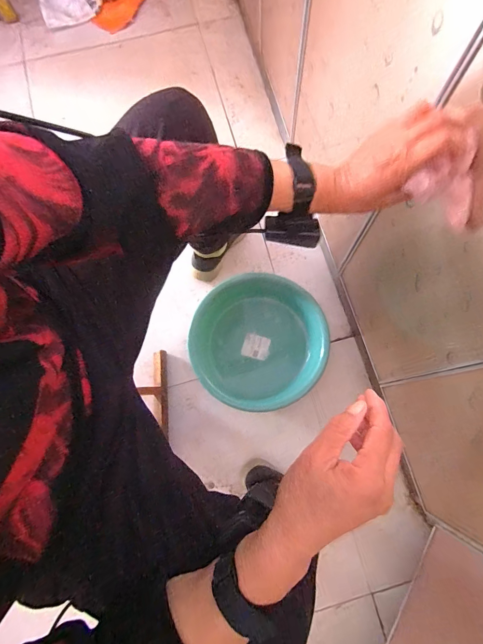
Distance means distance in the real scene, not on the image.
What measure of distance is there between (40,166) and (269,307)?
0.68 meters

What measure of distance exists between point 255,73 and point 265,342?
1.00 meters

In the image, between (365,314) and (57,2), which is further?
(57,2)

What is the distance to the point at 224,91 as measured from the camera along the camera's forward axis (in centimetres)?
116.0

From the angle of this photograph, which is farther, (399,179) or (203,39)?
(203,39)

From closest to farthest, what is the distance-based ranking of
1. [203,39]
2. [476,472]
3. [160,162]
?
[160,162] < [476,472] < [203,39]

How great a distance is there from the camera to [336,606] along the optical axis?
2.398 feet

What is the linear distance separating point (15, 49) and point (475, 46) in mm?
1591

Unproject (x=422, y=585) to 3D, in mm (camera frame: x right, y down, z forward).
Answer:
(586, 856, 957)

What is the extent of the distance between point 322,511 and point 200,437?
67.2cm

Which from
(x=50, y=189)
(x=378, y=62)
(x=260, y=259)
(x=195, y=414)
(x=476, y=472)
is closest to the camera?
(x=50, y=189)

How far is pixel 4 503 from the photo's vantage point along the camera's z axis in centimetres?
24.1

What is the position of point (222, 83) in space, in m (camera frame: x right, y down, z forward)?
(-0.061, -0.798, 1.152)

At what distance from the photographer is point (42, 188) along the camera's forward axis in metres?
0.24

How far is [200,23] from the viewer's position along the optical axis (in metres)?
1.28

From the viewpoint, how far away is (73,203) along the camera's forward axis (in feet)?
0.84

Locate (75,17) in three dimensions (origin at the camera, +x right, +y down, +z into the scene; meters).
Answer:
(-0.604, -1.108, 1.301)

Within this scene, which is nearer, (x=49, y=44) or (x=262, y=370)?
(x=262, y=370)

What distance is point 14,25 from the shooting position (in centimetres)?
129.4

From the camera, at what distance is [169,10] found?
1.29 meters

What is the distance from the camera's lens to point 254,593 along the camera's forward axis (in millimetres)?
229

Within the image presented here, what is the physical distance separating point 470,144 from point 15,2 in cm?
175.8

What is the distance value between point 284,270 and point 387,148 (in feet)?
2.10
